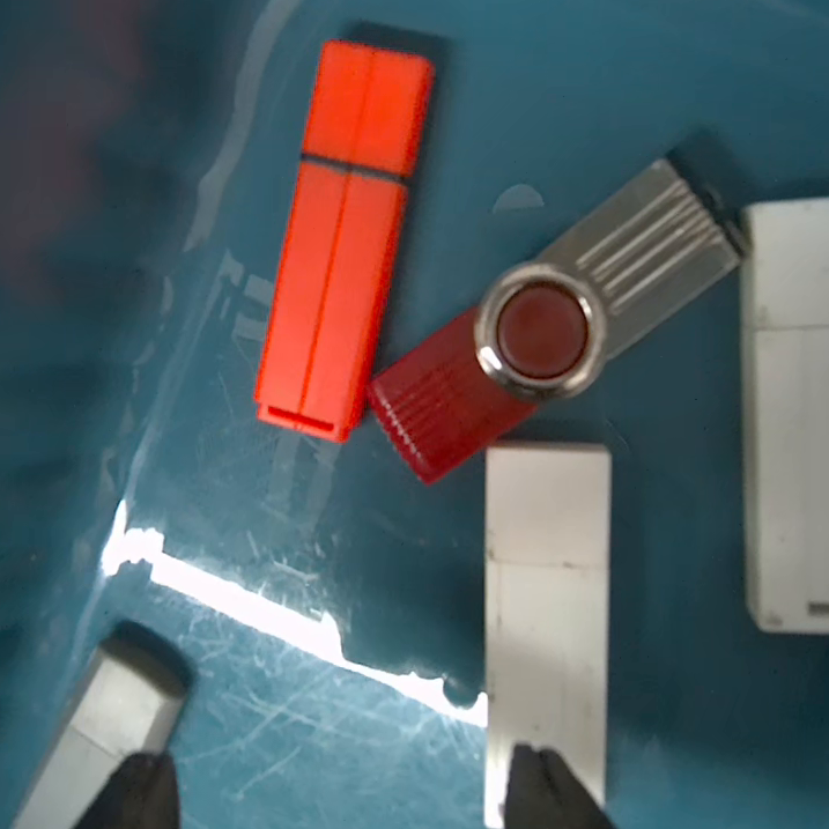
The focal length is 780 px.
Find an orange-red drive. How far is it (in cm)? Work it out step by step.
Position in the image: (374, 84)
Edge pixels: (287, 229), (395, 251)
Size in the image = √((395 − 287)² + (251 − 229)²) = 110 px
Actual size ≈ 1.7 cm
Depth = focal length × actual size ÷ size in the image = 780 × 1.7 ÷ 110 = 12.1 cm
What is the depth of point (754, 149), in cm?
10.9
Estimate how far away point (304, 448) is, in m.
0.128
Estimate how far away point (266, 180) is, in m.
0.124
